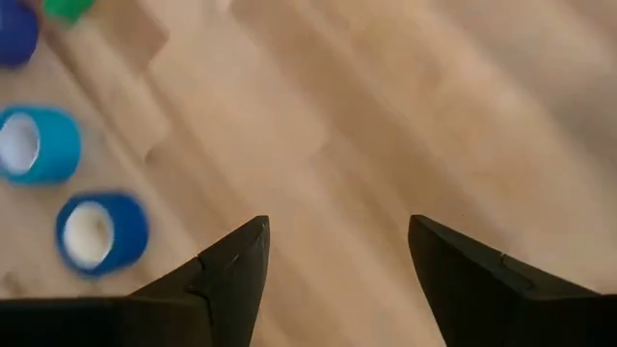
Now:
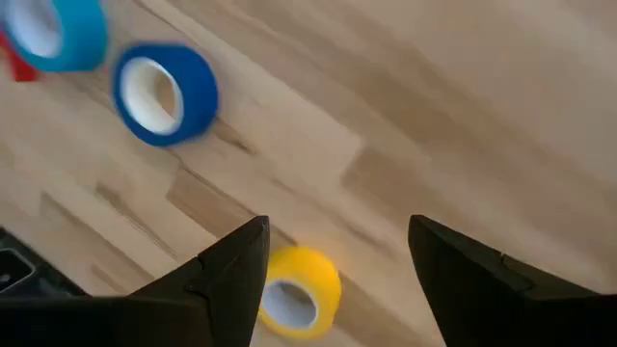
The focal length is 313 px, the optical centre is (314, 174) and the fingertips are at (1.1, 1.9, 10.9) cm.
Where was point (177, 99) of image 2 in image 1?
[110, 238]
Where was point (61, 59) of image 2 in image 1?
[32, 173]
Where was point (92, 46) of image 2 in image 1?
[64, 164]
